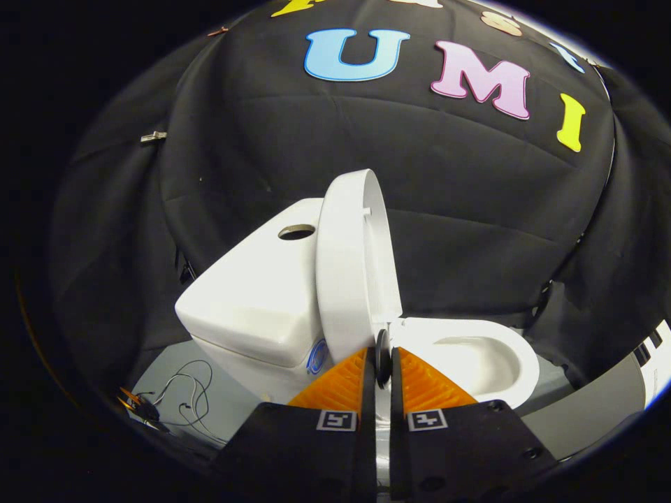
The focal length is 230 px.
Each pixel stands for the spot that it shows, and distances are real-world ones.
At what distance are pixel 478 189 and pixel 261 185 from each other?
79.1 cm

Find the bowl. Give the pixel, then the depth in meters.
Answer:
(483, 360), 0.481 meters

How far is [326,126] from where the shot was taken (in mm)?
633

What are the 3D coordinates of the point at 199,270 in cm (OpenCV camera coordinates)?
(-71.5, 10.2, 100.1)

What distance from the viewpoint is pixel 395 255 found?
853 millimetres

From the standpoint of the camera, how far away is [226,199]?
839mm

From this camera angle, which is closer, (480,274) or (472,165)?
(472,165)

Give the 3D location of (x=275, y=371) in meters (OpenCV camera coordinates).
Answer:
(-0.058, 0.115, 0.162)

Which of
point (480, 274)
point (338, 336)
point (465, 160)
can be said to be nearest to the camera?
point (338, 336)

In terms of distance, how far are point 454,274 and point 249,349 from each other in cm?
90.2

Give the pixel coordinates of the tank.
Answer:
(256, 300)

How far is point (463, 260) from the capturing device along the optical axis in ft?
2.652

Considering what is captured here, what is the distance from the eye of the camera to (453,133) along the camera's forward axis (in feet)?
1.850

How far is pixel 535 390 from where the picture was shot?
1.668 ft

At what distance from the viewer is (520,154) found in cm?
52.4

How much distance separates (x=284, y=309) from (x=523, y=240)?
974 mm

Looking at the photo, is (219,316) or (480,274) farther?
(480,274)

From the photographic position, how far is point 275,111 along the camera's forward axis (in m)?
0.612

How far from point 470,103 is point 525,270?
87.5cm
